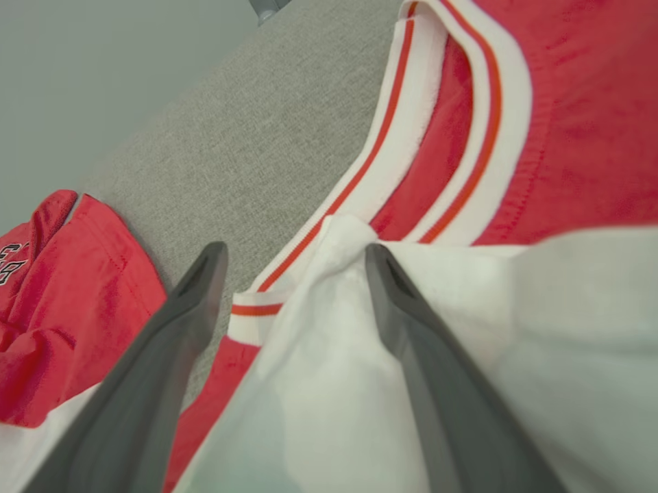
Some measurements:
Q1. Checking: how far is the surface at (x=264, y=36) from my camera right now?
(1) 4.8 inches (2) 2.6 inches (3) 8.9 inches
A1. 3

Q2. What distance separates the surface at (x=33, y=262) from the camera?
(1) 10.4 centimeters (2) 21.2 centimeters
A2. 2

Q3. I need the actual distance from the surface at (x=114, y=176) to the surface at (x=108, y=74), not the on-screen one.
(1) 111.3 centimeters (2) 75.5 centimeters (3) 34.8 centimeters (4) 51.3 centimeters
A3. 3

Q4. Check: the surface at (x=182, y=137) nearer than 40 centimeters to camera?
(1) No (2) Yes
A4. 2

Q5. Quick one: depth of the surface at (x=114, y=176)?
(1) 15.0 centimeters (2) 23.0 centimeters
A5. 2

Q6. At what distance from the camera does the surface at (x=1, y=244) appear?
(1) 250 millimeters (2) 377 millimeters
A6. 1

